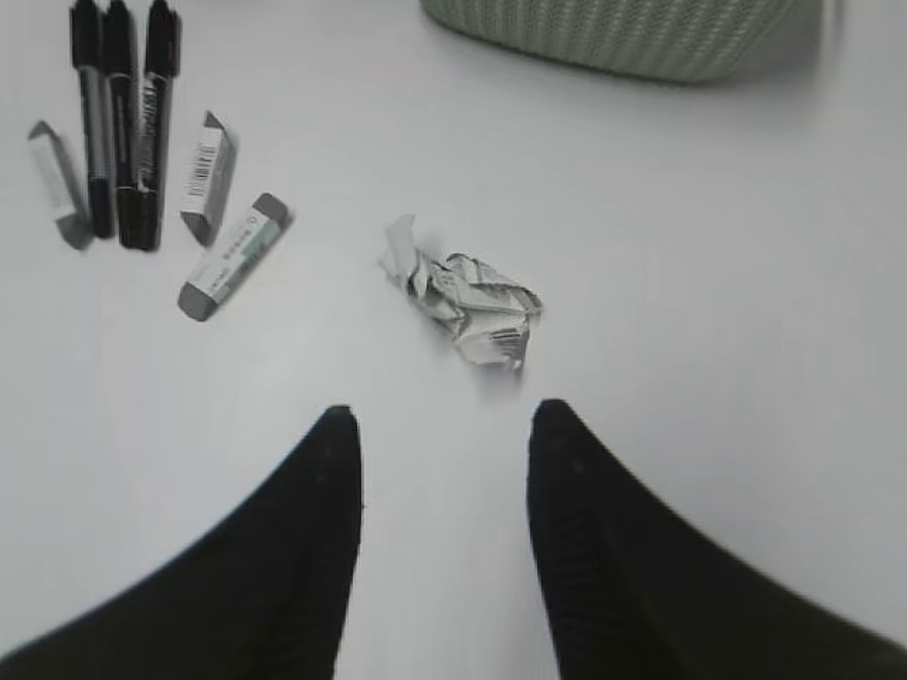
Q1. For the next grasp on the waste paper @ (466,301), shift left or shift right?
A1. Right

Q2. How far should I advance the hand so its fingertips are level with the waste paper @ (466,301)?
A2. 17.7 cm

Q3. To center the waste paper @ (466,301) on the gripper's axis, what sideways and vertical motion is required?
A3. Right 1.1 cm, then down 4.7 cm

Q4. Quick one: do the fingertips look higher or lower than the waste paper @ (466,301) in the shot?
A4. Lower

